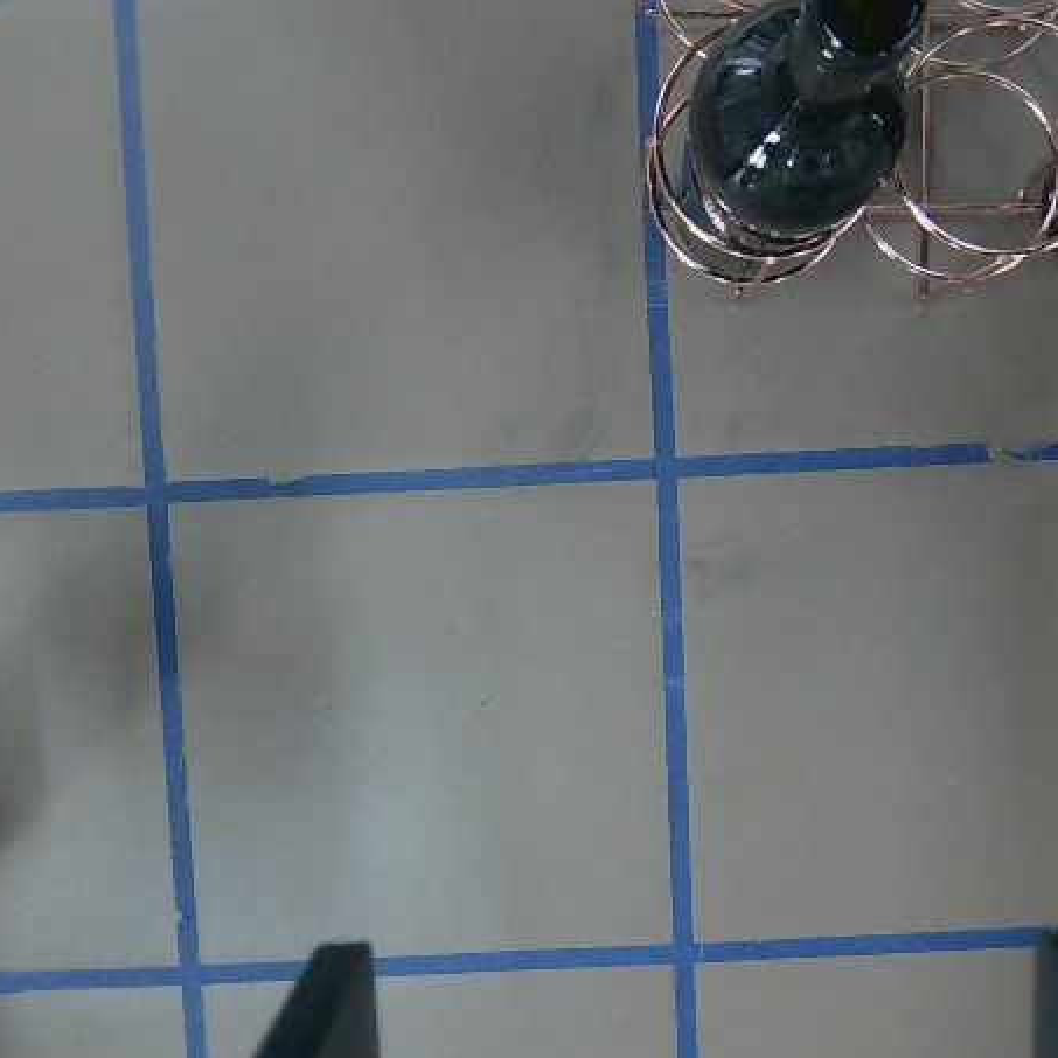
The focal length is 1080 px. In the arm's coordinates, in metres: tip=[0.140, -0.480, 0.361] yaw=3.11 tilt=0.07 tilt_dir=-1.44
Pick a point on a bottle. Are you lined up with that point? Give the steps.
Bottle: pixel (795, 99)
Going straight down, the gripper lands at: (654, 666)
Gap right in the picture ≈ 0.039 m
Gap up in the picture ≈ 0.188 m
Picture right, in the arm's axes = (cos(yaw), sin(yaw)) = (cos(3.11), sin(3.11)) = (-1.000, 0.032)
Picture up, in the arm's axes = (-sin(yaw), cos(yaw)) = (-0.032, -1.000)
Move = gap right × picture right + gap up × picture up = 0.039 × (-1.000, 0.032) + 0.188 × (-0.032, -1.000) = (-0.045, -0.187) m
Goal = tip + move = (0.140, -0.480) + (-0.045, -0.187) = (0.095, -0.667) m
Length of the move = √((-0.045)² + (-0.187)²) = 0.192 m
Lined up (within 0.02 m)? 0.192 ≥ 0.02, so no
